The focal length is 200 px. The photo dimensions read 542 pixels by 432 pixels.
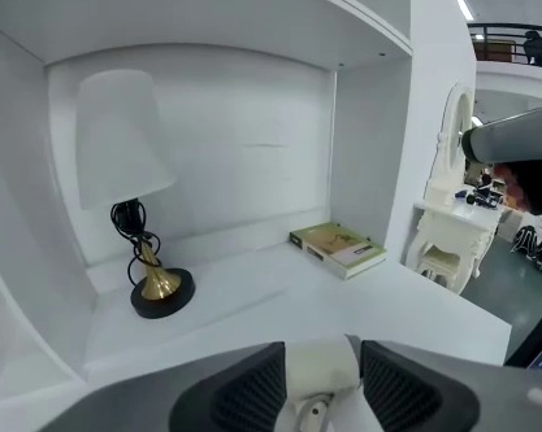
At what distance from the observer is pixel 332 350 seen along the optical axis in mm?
179

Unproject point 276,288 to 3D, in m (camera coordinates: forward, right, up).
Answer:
(0.390, 0.007, -0.151)

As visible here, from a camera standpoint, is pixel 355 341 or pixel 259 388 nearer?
pixel 259 388

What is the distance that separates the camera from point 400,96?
347 millimetres

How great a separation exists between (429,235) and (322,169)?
79.7 centimetres

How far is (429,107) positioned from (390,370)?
119.0cm

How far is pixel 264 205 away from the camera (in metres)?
0.555

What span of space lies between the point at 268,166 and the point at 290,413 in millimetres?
517

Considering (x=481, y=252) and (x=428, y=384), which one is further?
(x=481, y=252)

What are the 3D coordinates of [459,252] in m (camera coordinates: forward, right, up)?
(0.707, 0.974, -0.161)

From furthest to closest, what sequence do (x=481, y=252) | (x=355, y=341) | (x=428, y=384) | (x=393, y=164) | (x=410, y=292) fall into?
(x=481, y=252) > (x=393, y=164) > (x=410, y=292) > (x=355, y=341) > (x=428, y=384)

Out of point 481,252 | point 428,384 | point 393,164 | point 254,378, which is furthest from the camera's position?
point 481,252

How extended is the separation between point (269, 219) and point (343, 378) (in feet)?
1.452

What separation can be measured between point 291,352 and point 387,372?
0.163 meters

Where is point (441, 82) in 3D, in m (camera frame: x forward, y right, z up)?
(0.733, 0.866, 0.802)

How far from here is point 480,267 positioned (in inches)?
47.29

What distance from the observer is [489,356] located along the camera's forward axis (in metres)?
0.139

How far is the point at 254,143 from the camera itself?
496mm

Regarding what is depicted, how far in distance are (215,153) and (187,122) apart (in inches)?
3.57

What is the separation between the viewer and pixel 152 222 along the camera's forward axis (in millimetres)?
439

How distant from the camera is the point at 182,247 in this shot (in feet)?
1.537

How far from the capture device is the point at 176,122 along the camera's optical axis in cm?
40.8
